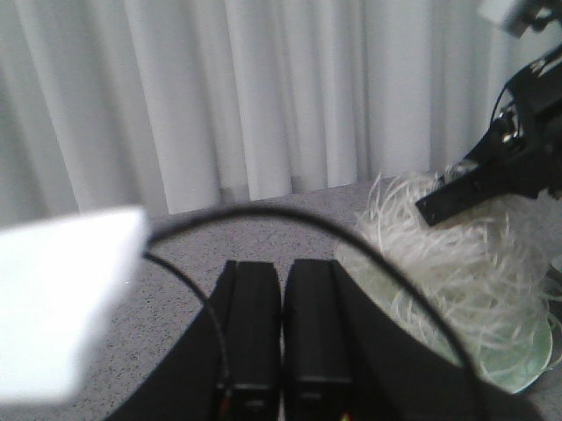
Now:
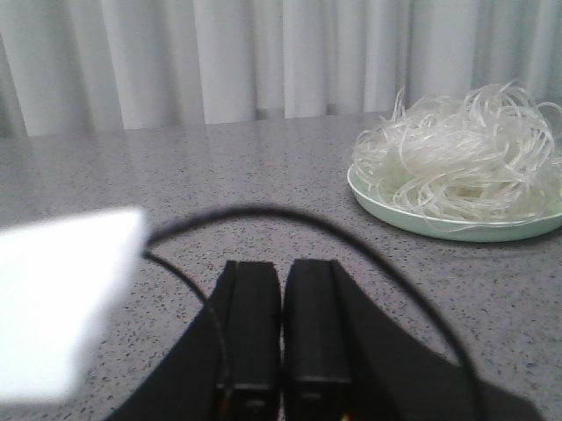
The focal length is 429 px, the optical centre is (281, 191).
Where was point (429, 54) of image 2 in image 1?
[387, 127]
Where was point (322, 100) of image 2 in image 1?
[286, 178]
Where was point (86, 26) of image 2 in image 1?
[33, 125]
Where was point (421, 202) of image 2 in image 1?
hidden
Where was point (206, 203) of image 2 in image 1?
hidden
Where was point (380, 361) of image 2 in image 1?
on the gripper
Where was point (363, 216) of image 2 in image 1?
hidden
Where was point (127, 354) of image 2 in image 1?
out of view
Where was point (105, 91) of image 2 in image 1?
[60, 186]
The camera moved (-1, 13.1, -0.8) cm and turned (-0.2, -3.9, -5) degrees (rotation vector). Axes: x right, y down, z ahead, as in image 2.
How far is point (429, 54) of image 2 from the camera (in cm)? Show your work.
In image 1: (387, 127)
Lens distortion: small
Without the rotation = (387, 127) rotated by (0.2, 3.9, 5) degrees = (424, 135)
Disparity in y = 135 − 54 = 81 px
Pixels from centre = 135 − 191 = -56 px
Depth = (focal length × move down − pixels from centre × move ahead) ÷ disparity = (429 × 13.1 − (-56) × (-0.8)) ÷ 81 = (5619.9 − 44.8) ÷ 81 = 5575.1 ÷ 81 = 68.8 cm
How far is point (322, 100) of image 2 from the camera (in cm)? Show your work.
In image 1: (286, 178)
Lens distortion: small
Without the rotation = (286, 178) rotated by (0.2, 3.9, 5) degrees = (316, 178)
Disparity in y = 178 − 100 = 78 px
Pixels from centre = 178 − 191 = -13 px
Depth = (focal length × move down − pixels from centre × move ahead) ÷ disparity = (429 × 13.1 − (-13) × (-0.8)) ÷ 78 = (5619.9 − 10.4) ÷ 78 = 5609.5 ÷ 78 = 71.9 cm
